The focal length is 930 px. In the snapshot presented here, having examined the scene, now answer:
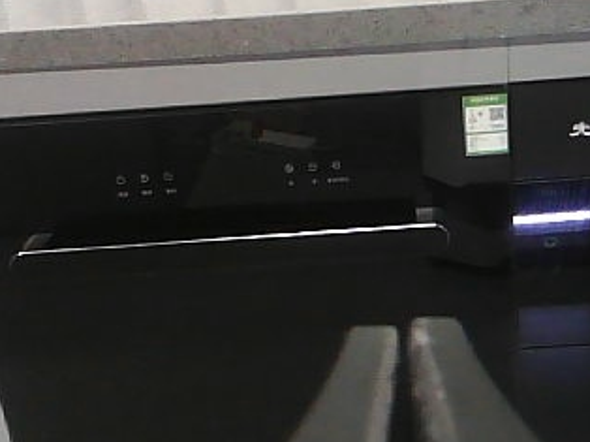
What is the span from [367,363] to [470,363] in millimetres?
11

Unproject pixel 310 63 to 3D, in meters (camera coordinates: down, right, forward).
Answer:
(-0.154, 0.015, 0.906)

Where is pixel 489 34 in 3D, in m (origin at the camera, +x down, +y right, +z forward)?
(-0.177, 0.184, 0.867)

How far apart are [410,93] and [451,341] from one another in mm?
821

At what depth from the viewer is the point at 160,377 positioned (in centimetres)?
107.6

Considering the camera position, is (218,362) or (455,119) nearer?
(455,119)

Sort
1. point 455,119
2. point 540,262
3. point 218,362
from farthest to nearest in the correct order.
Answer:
point 218,362
point 540,262
point 455,119

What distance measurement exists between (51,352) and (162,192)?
9.03 inches

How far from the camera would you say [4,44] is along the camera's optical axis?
3.036ft

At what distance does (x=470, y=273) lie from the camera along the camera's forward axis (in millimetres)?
995

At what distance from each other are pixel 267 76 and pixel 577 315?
0.42m

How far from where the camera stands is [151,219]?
998 mm

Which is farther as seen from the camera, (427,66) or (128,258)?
(128,258)

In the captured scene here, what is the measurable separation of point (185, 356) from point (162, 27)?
14.56 inches

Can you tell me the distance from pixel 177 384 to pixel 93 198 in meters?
0.24

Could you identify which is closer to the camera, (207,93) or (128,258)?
(207,93)

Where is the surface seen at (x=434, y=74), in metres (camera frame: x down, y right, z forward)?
(-0.143, 0.136, 0.900)

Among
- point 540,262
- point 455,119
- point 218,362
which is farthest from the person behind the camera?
point 218,362

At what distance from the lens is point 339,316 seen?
102.8cm

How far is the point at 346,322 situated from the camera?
102.9 cm

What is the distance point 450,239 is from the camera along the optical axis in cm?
97.9

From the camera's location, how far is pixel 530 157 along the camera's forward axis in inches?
36.66

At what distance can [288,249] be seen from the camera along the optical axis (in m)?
0.98
